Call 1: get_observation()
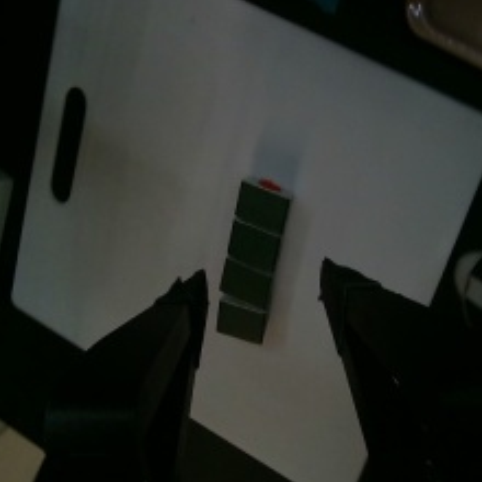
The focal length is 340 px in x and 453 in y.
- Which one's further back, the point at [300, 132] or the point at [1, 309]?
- the point at [1, 309]
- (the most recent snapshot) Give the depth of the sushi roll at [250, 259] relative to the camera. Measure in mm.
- approximately 240 mm
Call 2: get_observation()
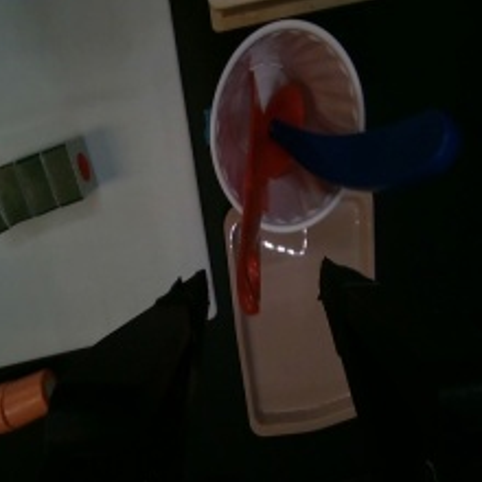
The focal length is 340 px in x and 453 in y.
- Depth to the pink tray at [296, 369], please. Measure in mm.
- approximately 371 mm
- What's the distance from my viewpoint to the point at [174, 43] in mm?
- approximately 279 mm
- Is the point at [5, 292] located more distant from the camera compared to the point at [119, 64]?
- yes
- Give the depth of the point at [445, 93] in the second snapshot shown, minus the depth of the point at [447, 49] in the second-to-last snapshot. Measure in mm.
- 80 mm
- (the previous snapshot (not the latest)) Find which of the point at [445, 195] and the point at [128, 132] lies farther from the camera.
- the point at [128, 132]
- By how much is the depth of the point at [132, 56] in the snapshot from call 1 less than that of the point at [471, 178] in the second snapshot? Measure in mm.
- 57 mm
